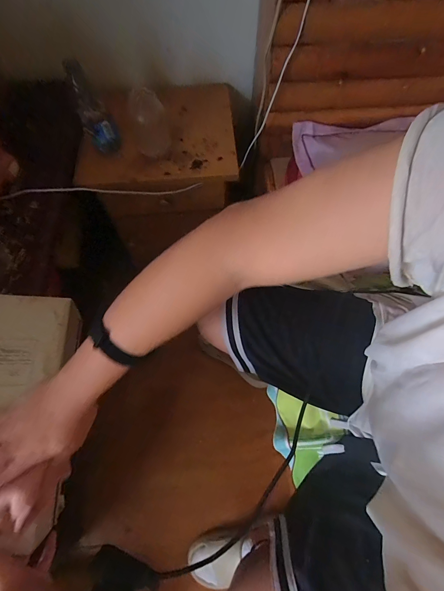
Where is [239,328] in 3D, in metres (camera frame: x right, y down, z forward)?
(0.027, 0.052, 0.460)

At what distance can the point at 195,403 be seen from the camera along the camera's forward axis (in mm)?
912

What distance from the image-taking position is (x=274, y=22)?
1.687 feet

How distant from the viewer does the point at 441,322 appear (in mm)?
245

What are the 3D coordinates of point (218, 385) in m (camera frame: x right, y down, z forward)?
(-0.010, 0.283, 0.915)

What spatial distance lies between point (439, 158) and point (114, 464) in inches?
37.87

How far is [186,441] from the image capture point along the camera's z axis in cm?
88.1

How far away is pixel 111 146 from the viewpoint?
0.685 meters

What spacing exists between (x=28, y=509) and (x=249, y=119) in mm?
907

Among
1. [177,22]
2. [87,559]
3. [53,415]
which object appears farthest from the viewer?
[177,22]

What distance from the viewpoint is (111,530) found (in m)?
0.787

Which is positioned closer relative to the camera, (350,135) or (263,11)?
(263,11)

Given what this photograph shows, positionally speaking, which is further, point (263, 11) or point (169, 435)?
point (169, 435)

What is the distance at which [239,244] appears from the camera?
0.260m

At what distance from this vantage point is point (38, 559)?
0.386 m

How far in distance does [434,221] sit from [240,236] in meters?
0.139

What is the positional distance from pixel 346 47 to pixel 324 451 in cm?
73.1

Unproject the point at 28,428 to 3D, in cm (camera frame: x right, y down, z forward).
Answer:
(-22.8, 15.6, 34.3)

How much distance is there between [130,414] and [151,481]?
192 mm

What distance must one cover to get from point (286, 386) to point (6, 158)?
0.728 meters

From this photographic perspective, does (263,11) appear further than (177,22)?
No

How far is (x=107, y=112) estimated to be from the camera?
26.01 inches

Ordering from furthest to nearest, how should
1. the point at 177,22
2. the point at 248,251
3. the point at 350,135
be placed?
the point at 177,22
the point at 350,135
the point at 248,251
